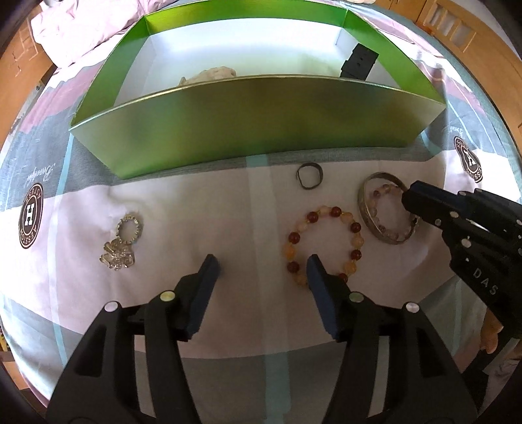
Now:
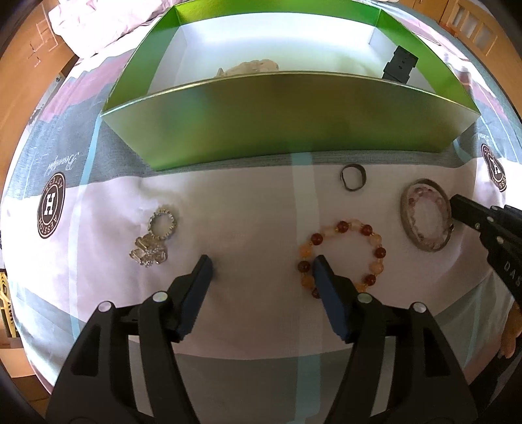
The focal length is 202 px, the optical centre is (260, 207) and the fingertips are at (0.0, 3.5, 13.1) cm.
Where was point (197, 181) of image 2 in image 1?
[161, 187]
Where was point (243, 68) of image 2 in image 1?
[203, 76]
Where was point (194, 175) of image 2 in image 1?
[157, 182]
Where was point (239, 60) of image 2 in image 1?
[200, 68]
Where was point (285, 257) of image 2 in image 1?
[247, 257]
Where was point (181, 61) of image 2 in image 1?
[149, 71]
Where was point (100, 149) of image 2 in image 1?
[74, 160]
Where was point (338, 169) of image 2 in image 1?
[294, 168]
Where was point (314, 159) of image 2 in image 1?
[270, 160]
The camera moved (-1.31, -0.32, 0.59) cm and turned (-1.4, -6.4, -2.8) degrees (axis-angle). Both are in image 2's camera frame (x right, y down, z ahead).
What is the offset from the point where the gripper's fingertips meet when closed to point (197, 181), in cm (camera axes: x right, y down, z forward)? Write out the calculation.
Match in image 1: (161, 187)
Lens distortion: small
Corrected for the turn = (161, 187) rotated by (1.4, 6.4, 2.8) degrees = (189, 179)
Shift in x = 189 - 197 = -8 px, too small to triangulate
Depth by eye ≈ 13.6 cm
Right of the camera ≈ -4.4 cm
Down from the camera ≈ -1.8 cm
From the fingertips = (right, down, depth) - fingertips = (-4.4, -1.8, 13.6) - (0.0, 3.5, 13.1) = (-4.4, -5.3, 0.5) cm
Would closing now pinch that exact spot? no
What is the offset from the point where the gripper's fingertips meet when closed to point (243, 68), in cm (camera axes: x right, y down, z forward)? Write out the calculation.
Match in image 1: (203, 76)
Lens distortion: too large to triangulate
Depth by eye ≈ 14.1 cm
Right of the camera ≈ -1.5 cm
Down from the camera ≈ -11.8 cm
From the fingertips = (right, down, depth) - fingertips = (-1.5, -11.8, 14.1) - (0.0, 3.5, 13.1) = (-1.5, -15.3, 1.0) cm
Would closing now pinch that exact spot? no
